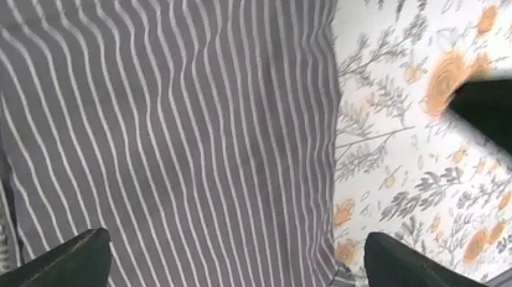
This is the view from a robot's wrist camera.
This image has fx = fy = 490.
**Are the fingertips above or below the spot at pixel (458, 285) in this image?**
above

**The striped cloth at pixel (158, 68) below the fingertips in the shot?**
no

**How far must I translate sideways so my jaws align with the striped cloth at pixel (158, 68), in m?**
left 0.031 m

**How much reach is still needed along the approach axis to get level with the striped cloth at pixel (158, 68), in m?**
0.074 m

